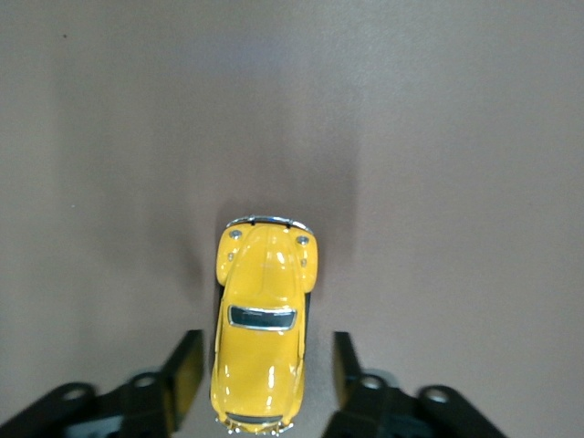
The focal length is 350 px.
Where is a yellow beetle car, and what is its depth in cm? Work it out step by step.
Position in the image: (266, 253)
Edge pixels: (218, 323), (305, 327)
Span in pixels = √((305 - 218)² + (327 - 323)²) = 87 px
Real span ≈ 3.8 cm
Distance from the camera = focal length · real span / span in pixels = 350 · 3.8 / 87 = 15.3 cm
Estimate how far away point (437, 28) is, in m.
0.16
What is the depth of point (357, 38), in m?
0.16
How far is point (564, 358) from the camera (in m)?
0.19
